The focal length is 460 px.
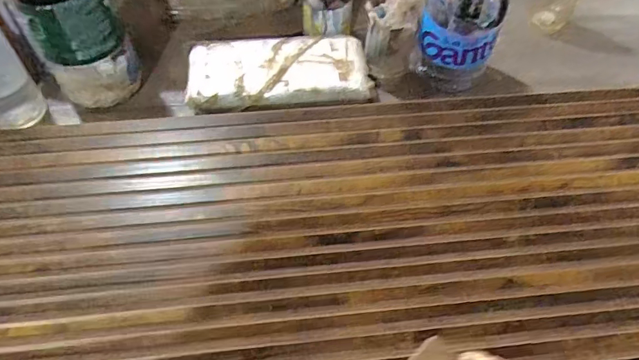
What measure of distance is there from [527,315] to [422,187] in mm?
157

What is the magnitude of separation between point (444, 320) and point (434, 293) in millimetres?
25

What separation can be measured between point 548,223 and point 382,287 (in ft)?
0.643

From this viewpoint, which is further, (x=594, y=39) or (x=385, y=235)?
(x=594, y=39)

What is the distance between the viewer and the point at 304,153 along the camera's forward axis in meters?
0.519

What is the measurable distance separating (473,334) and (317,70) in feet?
1.180

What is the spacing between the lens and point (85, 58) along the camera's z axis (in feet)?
1.861

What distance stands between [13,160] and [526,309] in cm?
54.0

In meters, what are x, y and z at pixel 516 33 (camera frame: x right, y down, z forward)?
(0.322, -0.239, 0.760)

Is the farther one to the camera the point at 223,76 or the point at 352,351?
the point at 223,76

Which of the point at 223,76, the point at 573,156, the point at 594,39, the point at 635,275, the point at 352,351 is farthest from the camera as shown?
the point at 594,39

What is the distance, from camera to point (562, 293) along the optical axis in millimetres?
431

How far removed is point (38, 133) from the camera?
528 mm

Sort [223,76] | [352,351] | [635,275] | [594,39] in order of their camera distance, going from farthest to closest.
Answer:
[594,39], [223,76], [635,275], [352,351]

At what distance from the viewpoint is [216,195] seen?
491mm

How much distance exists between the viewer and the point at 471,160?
511mm

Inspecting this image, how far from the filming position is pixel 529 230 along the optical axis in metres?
0.471

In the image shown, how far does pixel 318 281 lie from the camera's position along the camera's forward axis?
16.84 inches

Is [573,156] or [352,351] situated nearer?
[352,351]

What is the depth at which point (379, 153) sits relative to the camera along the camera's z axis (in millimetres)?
518

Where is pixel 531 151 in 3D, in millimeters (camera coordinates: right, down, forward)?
(238, -32, 523)

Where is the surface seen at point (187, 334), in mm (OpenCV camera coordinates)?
(-114, 132, 398)

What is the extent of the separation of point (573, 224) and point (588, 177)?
6.5 cm
